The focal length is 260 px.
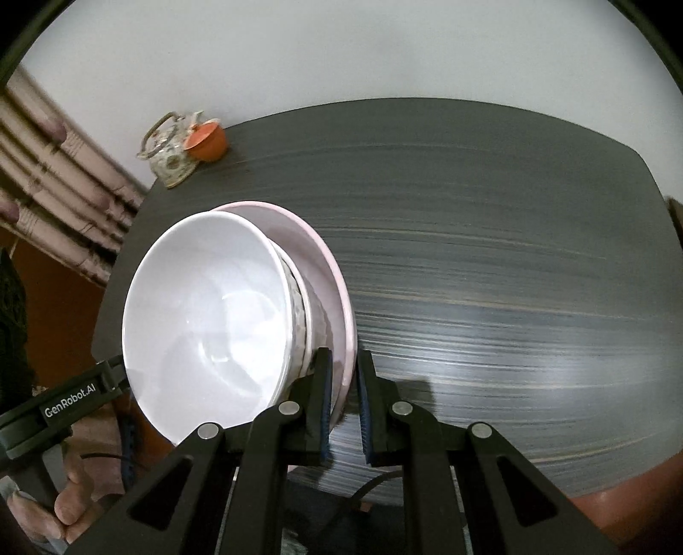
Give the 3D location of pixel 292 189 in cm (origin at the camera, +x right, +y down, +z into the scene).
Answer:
(-6.3, -13.6, 32.7)

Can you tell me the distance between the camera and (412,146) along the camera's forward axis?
0.993ft

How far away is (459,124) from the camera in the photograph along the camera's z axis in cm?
29.8

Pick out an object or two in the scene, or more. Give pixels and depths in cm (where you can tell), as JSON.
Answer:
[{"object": "plate", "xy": [329, 273]}, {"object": "dark table", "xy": [491, 265], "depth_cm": 22.2}]

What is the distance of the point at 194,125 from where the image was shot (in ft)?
1.174

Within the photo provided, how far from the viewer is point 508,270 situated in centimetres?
21.4

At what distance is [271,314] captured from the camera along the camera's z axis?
14.6cm

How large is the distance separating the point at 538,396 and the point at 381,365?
0.147 metres

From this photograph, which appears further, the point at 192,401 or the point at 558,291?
the point at 558,291

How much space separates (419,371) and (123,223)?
1053mm

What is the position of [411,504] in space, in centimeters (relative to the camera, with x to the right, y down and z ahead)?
(1.6, 4.8, 4.3)

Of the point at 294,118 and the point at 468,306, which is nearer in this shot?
the point at 468,306

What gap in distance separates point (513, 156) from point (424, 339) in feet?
0.892

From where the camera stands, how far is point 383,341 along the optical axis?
0.227m

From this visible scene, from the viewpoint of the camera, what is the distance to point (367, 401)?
0.080 metres

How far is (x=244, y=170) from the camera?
0.378 m

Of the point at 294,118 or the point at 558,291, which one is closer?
the point at 558,291

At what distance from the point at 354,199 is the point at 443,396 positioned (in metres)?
0.228
